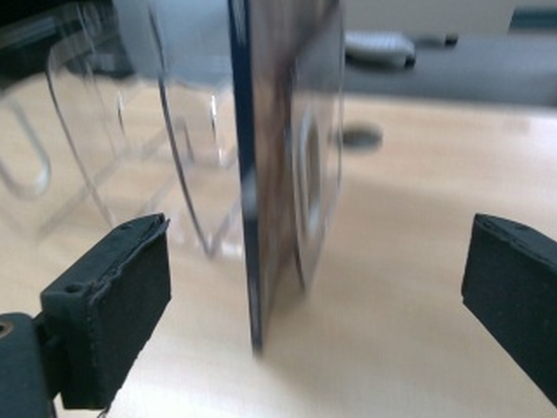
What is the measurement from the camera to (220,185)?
351 millimetres

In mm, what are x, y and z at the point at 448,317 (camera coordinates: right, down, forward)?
(103, 66, 229)

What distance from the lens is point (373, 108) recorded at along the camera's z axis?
42.5 cm

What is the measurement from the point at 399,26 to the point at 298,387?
140.7cm

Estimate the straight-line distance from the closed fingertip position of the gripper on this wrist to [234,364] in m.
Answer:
0.144

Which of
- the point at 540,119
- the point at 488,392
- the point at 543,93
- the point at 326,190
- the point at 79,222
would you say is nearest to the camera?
the point at 488,392

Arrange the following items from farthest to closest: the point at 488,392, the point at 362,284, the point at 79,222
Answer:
the point at 79,222 → the point at 362,284 → the point at 488,392

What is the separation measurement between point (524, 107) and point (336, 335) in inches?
62.25

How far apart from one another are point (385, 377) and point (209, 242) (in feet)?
0.522

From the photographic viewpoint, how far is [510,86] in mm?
1558

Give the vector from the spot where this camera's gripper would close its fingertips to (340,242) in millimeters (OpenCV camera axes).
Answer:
(36, 19, 170)

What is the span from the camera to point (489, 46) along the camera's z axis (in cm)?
185.4

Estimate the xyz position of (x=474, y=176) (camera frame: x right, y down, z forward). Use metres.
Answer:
(0.168, -0.028, 0.322)

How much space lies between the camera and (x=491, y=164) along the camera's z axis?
0.331 metres

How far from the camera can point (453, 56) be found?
5.954ft

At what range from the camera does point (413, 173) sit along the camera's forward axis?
13.11 inches

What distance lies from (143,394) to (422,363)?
0.520 feet

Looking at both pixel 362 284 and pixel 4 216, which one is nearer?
pixel 362 284

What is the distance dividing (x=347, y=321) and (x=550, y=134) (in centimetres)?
28.5

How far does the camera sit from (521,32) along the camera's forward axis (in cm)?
117.9

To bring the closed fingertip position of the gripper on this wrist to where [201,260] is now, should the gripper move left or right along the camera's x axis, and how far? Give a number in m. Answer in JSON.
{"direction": "left", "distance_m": 0.068}

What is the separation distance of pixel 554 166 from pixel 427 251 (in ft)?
0.516

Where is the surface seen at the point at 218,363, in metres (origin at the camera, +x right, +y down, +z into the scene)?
(-0.036, 0.092, 0.225)

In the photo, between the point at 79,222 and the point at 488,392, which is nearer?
the point at 488,392

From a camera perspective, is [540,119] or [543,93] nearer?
[540,119]

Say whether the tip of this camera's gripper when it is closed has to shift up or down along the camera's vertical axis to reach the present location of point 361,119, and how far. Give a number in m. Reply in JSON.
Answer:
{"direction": "up", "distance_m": 0.104}

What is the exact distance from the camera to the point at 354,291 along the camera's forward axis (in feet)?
0.820
